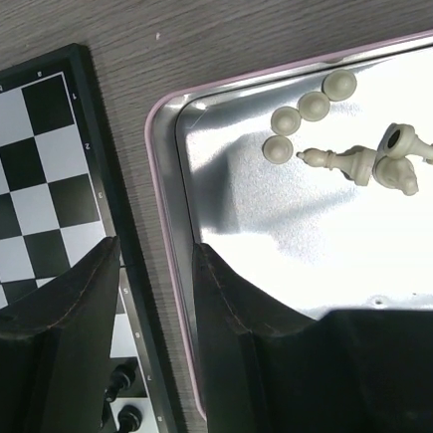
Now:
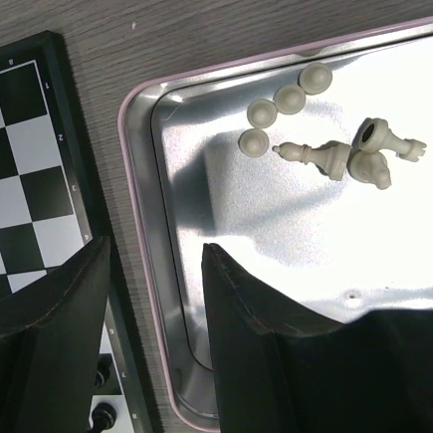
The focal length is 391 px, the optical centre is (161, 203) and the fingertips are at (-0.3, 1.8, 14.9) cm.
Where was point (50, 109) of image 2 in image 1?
[77, 119]
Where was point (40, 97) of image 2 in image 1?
[67, 107]
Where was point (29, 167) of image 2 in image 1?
[57, 175]
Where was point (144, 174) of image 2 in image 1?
[169, 180]
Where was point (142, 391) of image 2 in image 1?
[168, 394]
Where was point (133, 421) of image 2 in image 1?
[159, 424]
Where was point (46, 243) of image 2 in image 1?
[73, 248]
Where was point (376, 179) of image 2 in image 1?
[403, 186]
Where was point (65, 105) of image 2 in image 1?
[91, 114]
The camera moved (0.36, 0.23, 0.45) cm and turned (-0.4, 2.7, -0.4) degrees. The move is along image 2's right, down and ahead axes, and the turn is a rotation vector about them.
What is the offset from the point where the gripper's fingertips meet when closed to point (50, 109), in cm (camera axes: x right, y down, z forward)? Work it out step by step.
Same point in image 1: (77, 119)
Lens distortion: small
Corrected for the turn = (77, 119) rotated by (0.4, -2.7, 0.4) degrees = (58, 115)
Shift in x = 58 - 50 = 8 px, too small to triangulate
Estimated depth: about 23.4 cm
Right of the camera = (x - centre x) * depth / focal length = (50 - 161) * 23.4 / 391 = -6.6 cm
Down from the camera = (y - centre y) * depth / focal length = (109 - 203) * 23.4 / 391 = -5.6 cm
From the fingertips = (right, down, depth) - fingertips = (-6.6, -5.6, 23.4) - (-0.3, 1.8, 14.9) = (-6.3, -7.4, 8.5) cm
Between the fingers? no
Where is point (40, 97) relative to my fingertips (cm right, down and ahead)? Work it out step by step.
Same point in image 1: (67, 107)
Lens distortion: small
Corrected for the turn = (67, 107) rotated by (0.4, -2.7, 0.4) degrees = (48, 102)
Shift in x = 48 - 40 = 8 px, too small to triangulate
Estimated depth: about 23.5 cm
Right of the camera = (x - centre x) * depth / focal length = (40 - 161) * 23.5 / 391 = -7.3 cm
Down from the camera = (y - centre y) * depth / focal length = (97 - 203) * 23.5 / 391 = -6.4 cm
From the fingertips = (right, down, depth) - fingertips = (-7.3, -6.4, 23.5) - (-0.3, 1.8, 14.9) = (-7.0, -8.2, 8.6) cm
Between the fingers? no
